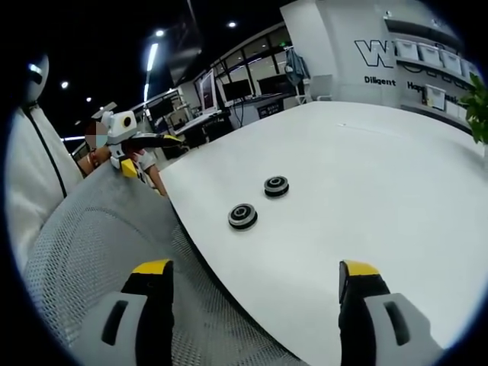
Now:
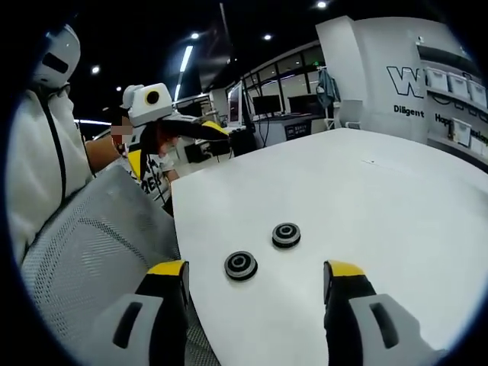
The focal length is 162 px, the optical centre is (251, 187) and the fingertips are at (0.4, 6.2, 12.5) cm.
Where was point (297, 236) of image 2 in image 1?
[286, 185]
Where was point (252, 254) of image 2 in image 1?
[251, 204]
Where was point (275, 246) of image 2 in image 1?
[268, 196]
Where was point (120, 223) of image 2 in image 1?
[123, 209]
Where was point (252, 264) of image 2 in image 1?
[252, 212]
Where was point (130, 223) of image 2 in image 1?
[130, 208]
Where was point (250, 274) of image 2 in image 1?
[252, 221]
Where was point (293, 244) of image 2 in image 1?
[283, 192]
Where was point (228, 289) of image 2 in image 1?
[234, 239]
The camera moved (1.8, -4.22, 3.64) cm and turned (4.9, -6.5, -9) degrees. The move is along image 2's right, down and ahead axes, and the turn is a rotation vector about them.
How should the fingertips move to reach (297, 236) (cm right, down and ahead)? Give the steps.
Match in image 1: (286, 185)
Lens distortion: too large to triangulate
Depth by eye ≈ 21.8 cm
Right of the camera ≈ 6.7 cm
Down from the camera ≈ 7.2 cm
Offset = (right, down, depth) - fingertips = (6.7, 7.2, 21.8) - (0.4, 6.2, 12.5) = (6.3, 1.0, 9.3) cm
Would closing now pinch that exact spot? no
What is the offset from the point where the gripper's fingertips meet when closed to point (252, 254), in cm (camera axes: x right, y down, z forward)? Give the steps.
Match in image 1: (251, 204)
Lens distortion: too large to triangulate
Depth by eye ≈ 22.6 cm
Right of the camera ≈ 0.1 cm
Down from the camera ≈ 10.0 cm
Offset = (right, down, depth) - fingertips = (0.1, 10.0, 22.6) - (0.4, 6.2, 12.5) = (-0.3, 3.8, 10.1) cm
Would closing now pinch that exact spot? no
